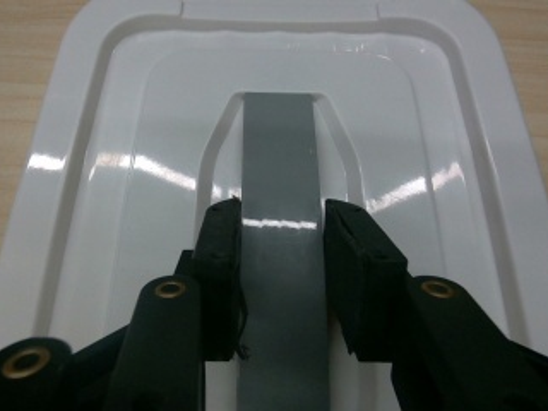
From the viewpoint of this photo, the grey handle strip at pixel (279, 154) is 11.6 centimeters away.
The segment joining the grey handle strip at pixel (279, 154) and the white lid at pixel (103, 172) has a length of 6.9 centimeters.
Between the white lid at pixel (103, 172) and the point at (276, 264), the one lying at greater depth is the white lid at pixel (103, 172).
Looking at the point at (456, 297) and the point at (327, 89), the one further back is the point at (327, 89).
